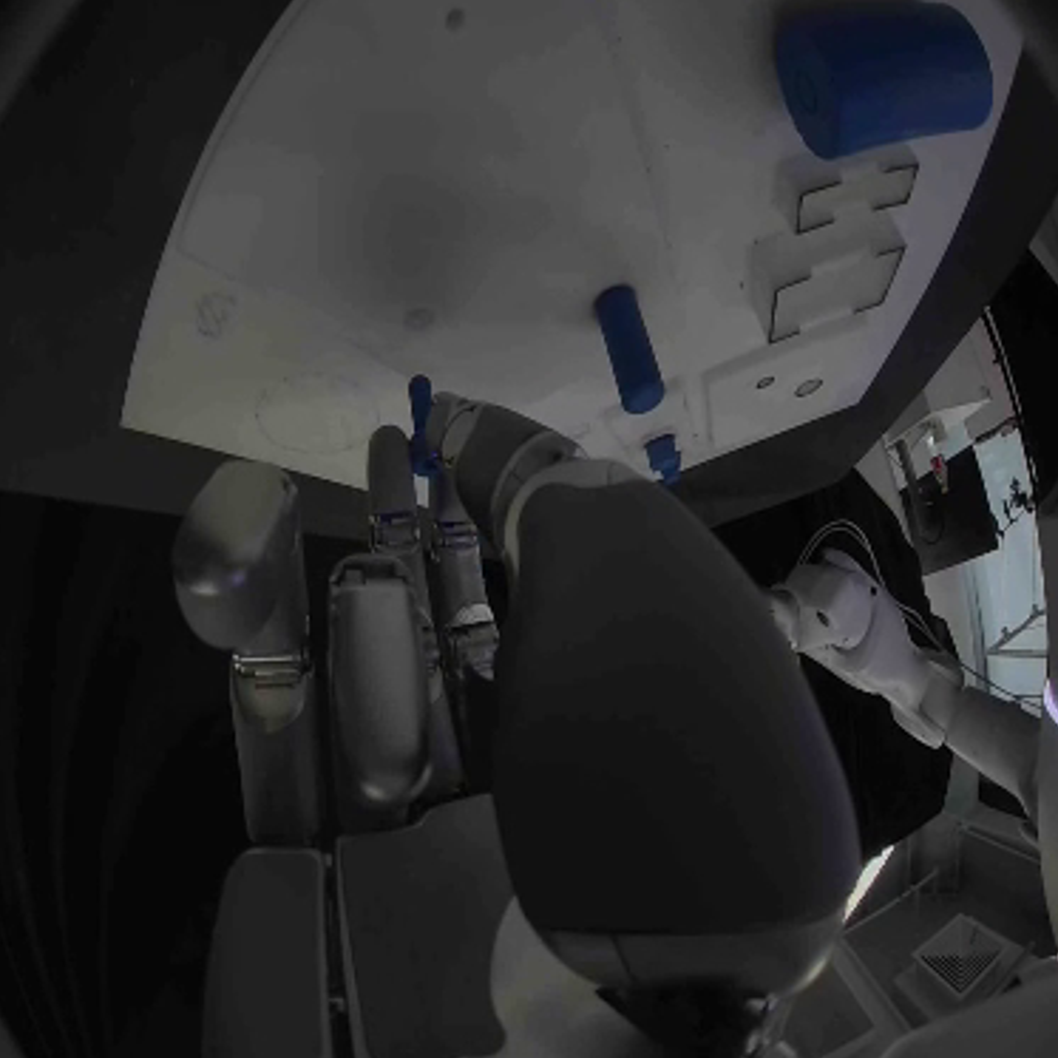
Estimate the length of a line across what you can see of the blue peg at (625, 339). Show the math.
Real size ≈ 4.0 cm
Opposite edges: (609, 287), (647, 409)
Apparent size = sqrt((647 - 609)^2 + (409 - 287)^2) = 128 px
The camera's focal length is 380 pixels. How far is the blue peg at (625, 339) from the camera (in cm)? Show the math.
Depth = focal length * real size / apparent size = 380 * 4.0 / 128 = 11.9 cm
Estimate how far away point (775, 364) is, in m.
0.19
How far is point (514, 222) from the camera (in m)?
0.09
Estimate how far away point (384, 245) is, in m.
0.09
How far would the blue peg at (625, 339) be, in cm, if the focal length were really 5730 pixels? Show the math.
Depth = focal length * real size / apparent size = 5730 * 4.0 / 128 = 179.1 cm
